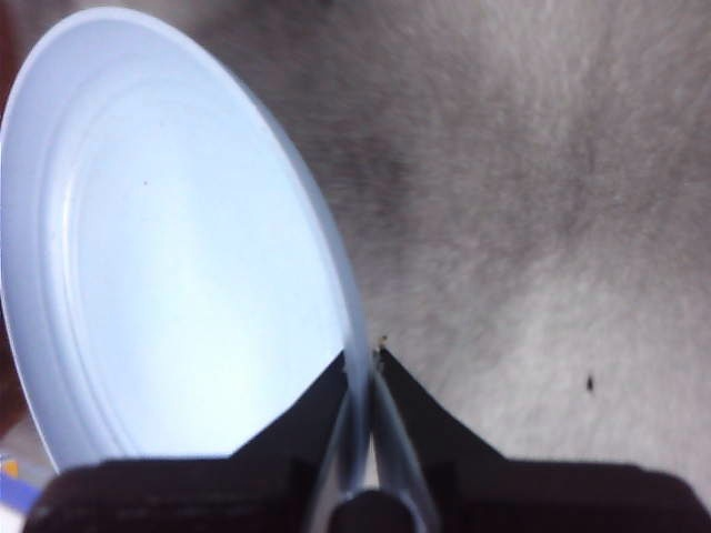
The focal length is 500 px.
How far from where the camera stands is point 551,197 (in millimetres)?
167

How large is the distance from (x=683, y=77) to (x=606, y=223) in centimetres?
4.7

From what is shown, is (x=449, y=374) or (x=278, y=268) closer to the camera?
(x=278, y=268)

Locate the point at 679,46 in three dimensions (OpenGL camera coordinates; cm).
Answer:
(9.2, 6.4, -14.6)

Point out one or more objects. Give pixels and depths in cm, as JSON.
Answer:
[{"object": "plate", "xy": [167, 245], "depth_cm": 18.9}]

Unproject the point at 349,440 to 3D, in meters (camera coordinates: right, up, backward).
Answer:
(-0.003, -0.038, -0.108)

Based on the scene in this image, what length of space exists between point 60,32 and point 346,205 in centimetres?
11.0

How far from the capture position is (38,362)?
22.7 cm

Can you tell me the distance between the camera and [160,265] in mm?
194

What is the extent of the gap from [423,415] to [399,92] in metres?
0.13

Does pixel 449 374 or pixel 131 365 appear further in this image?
pixel 131 365

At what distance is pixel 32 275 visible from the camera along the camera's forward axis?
0.732 ft

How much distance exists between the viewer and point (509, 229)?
17.4cm

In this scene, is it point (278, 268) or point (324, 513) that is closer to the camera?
point (324, 513)

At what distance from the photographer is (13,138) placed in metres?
0.20

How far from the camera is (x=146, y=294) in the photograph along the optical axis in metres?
0.20

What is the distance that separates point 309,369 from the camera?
15.3 centimetres

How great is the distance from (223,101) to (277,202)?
1.33 inches
